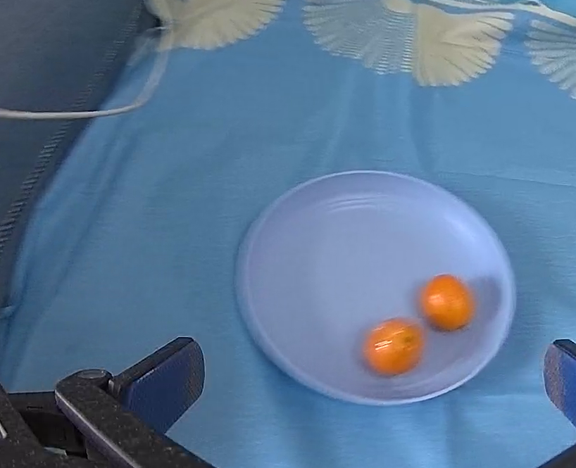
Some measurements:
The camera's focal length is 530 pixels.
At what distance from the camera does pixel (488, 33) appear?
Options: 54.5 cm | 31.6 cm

54.5 cm

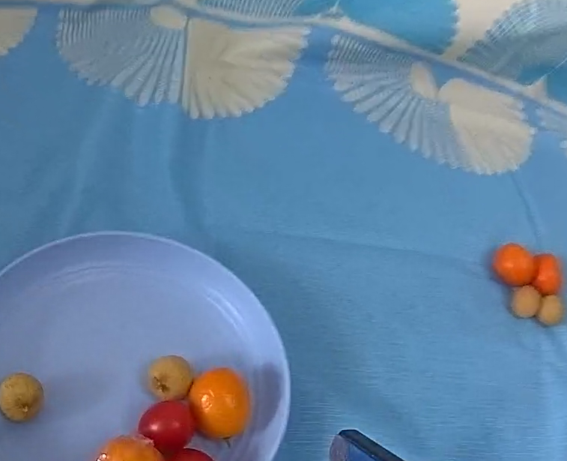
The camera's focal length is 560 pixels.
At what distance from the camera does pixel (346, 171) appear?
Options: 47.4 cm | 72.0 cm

47.4 cm

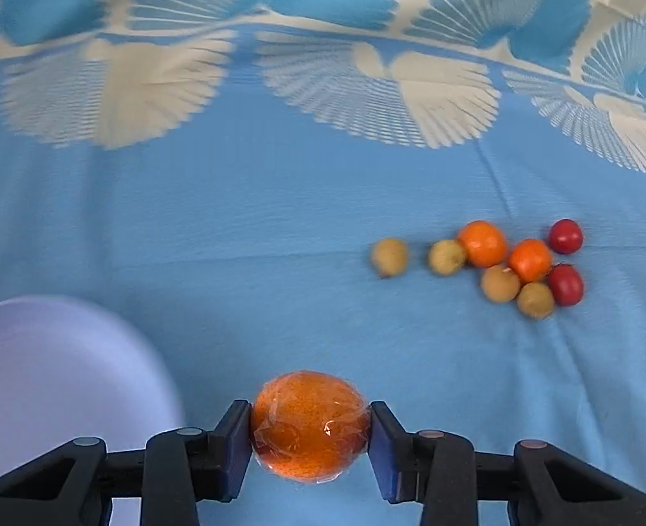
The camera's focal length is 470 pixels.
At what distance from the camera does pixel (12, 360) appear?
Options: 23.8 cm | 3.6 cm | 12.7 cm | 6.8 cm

23.8 cm

